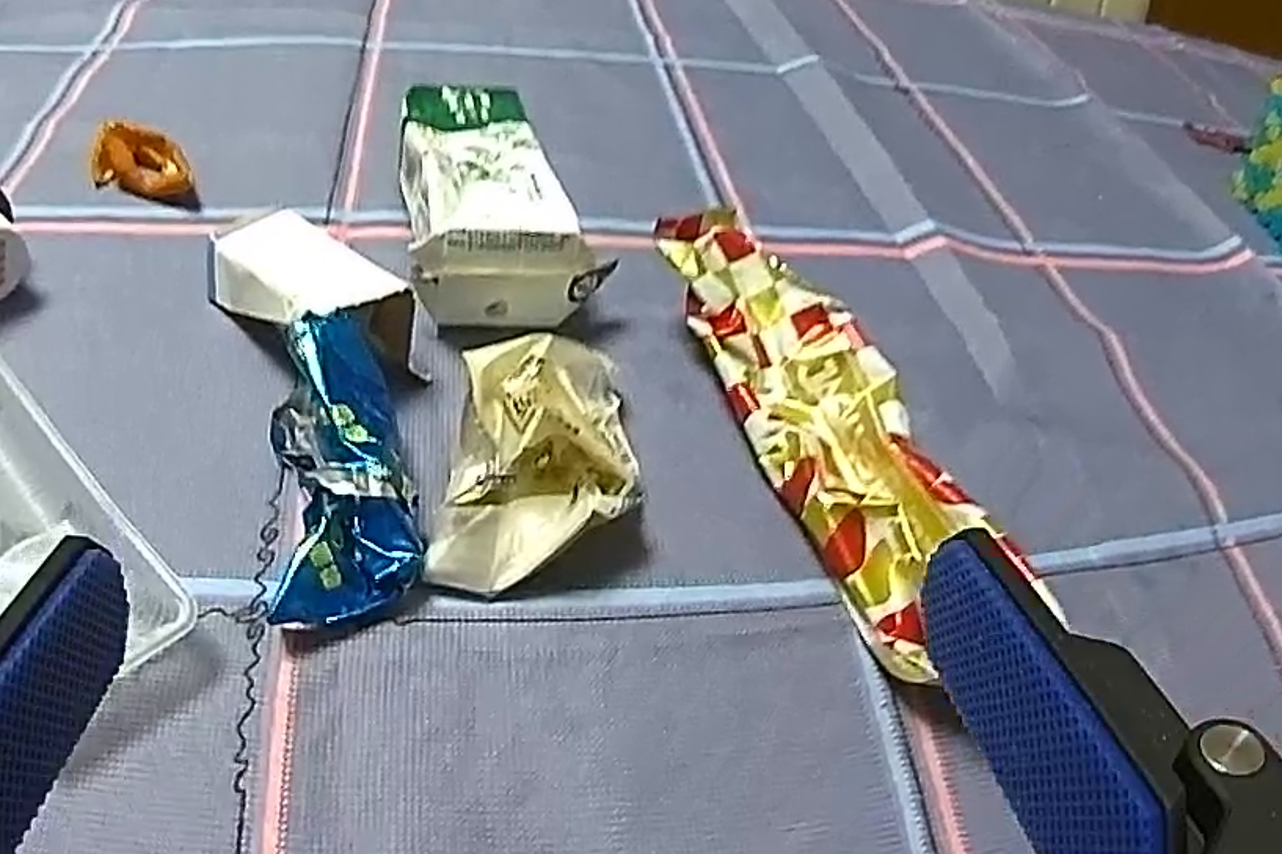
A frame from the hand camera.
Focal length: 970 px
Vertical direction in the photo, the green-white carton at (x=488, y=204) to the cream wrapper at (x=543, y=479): down.
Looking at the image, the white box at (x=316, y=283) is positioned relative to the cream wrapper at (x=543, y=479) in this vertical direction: up.
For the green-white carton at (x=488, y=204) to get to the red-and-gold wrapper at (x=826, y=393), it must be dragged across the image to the right.
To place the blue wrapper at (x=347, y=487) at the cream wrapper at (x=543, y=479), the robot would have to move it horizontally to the right in the image.
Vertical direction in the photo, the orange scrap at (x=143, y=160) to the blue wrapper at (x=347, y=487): down.
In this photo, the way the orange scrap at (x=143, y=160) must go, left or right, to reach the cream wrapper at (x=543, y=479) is right.
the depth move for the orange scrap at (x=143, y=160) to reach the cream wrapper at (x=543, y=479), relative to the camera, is closer
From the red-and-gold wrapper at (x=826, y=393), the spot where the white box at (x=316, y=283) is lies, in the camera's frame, 6.3 inches left, 1.4 inches up and 0.8 inches back.
